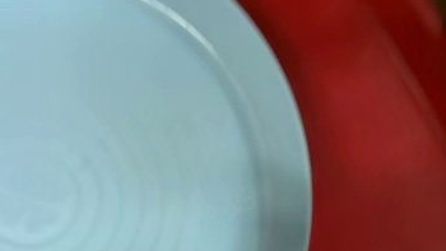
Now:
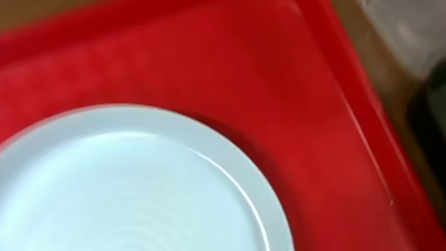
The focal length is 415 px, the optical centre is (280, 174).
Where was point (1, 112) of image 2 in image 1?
out of view
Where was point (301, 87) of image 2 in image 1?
[297, 3]
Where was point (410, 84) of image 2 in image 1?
out of view
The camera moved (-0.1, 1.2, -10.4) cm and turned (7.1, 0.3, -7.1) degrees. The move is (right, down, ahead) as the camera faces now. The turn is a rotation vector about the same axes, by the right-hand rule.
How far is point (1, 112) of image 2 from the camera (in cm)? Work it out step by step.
Same point in image 1: out of view, so can't triangulate
Depth ~ 23.4 cm
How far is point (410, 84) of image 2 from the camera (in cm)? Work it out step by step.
Same point in image 1: out of view, so can't triangulate
Depth ~ 28.3 cm
